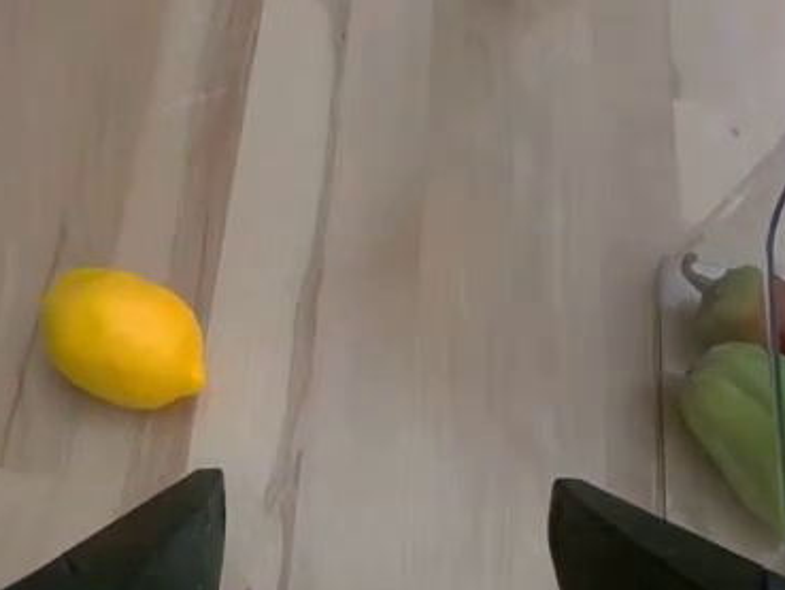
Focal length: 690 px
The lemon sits 172 mm from the gripper's fingertips.
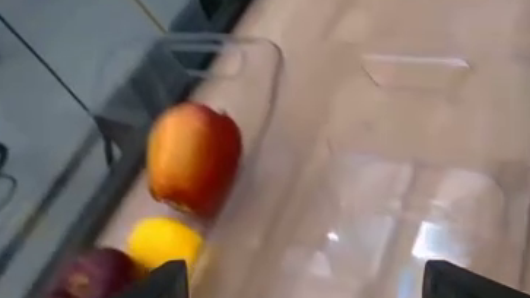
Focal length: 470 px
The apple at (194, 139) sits 272 mm from the gripper's fingertips.
